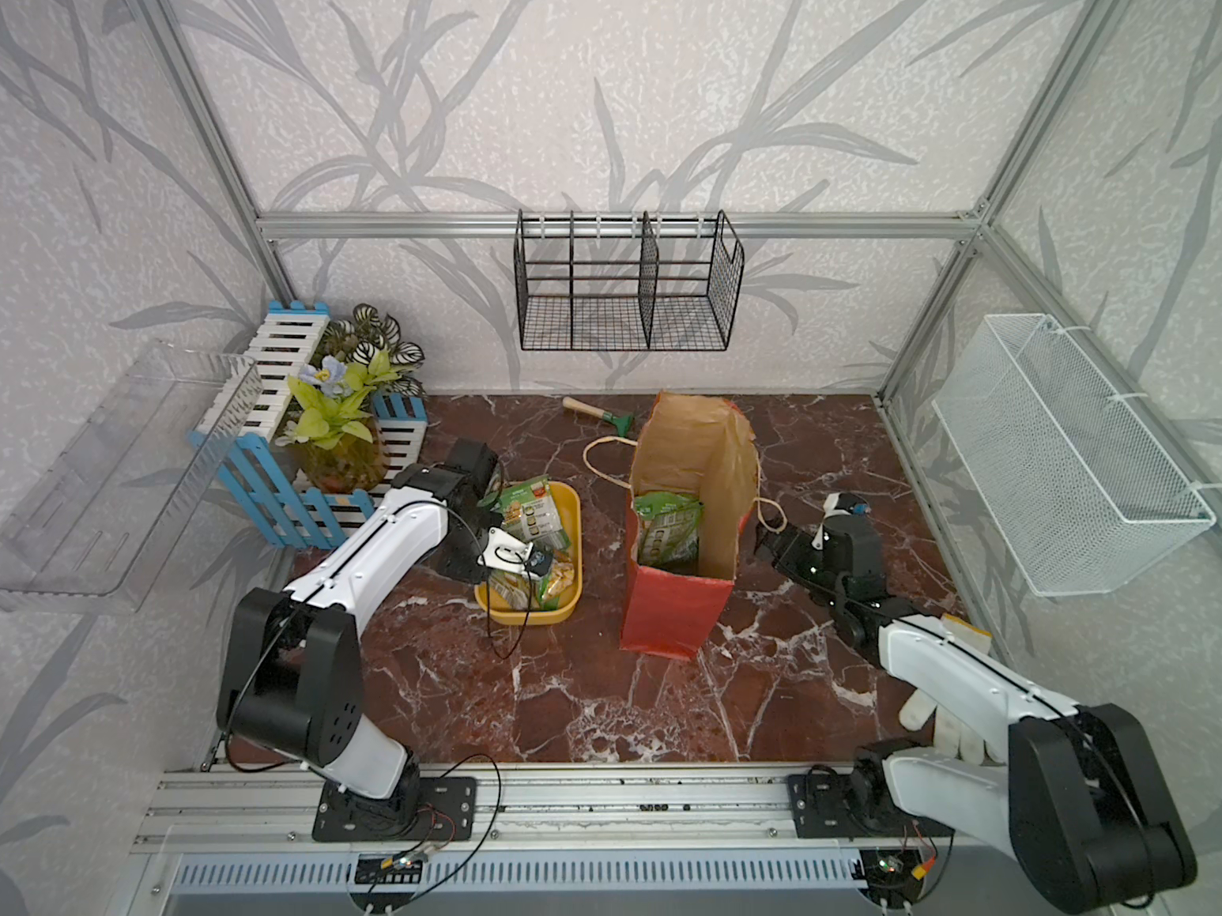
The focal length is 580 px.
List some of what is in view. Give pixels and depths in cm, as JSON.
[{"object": "potted artificial plant", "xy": [337, 425], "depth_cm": 85.1}]
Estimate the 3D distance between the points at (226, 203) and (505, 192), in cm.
43.2
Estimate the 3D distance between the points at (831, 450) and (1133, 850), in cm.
78.9
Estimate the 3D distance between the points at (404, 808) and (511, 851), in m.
0.160
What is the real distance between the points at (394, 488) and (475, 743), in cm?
41.5
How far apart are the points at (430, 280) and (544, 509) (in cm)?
46.8
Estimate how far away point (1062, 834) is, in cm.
40.8
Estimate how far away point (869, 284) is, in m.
1.086
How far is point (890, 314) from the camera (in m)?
1.131
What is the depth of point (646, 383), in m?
1.263
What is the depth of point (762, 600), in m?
0.945
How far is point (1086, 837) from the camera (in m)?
0.409
